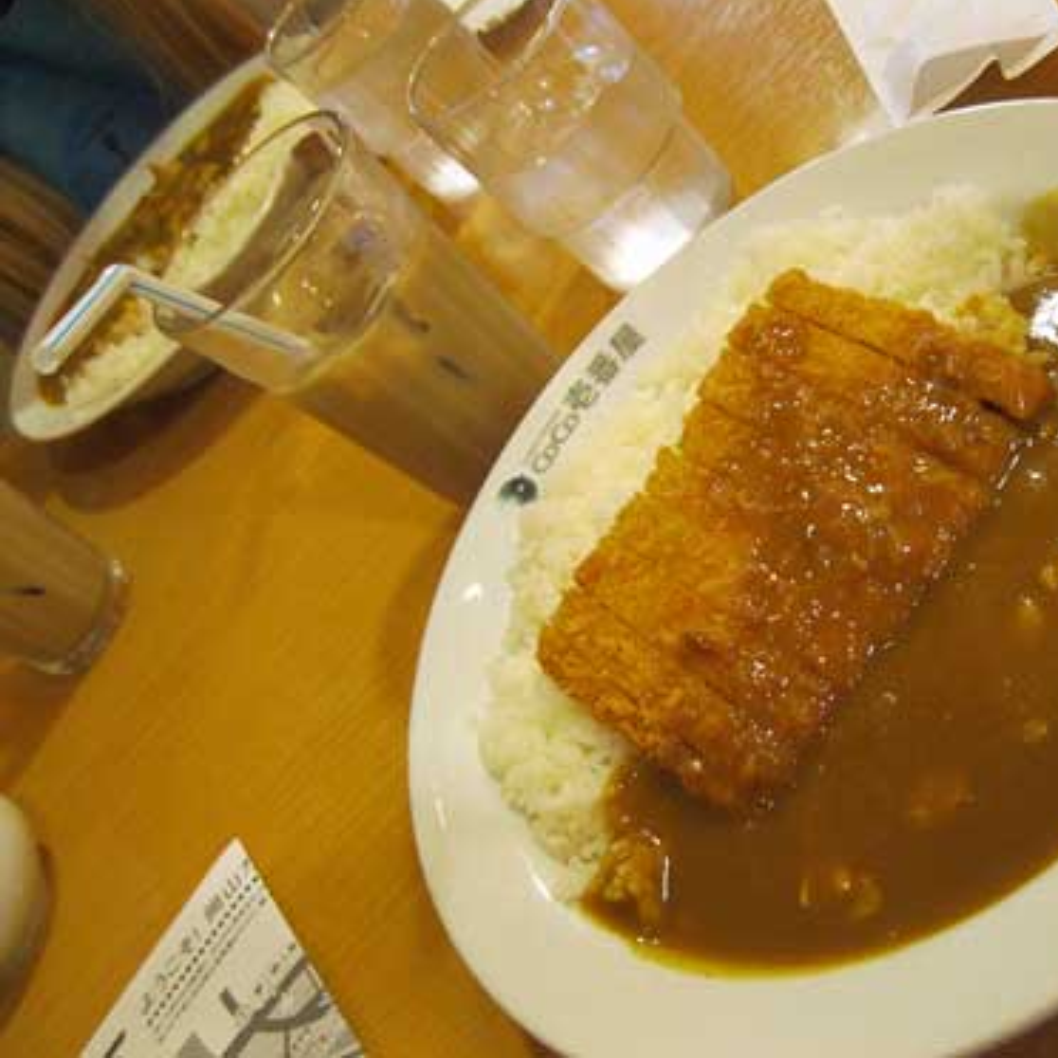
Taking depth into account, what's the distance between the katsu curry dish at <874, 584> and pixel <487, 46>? about 22.4 centimetres
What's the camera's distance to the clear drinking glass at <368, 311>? about 51.3 centimetres
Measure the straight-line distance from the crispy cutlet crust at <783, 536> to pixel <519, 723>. about 9.1 centimetres
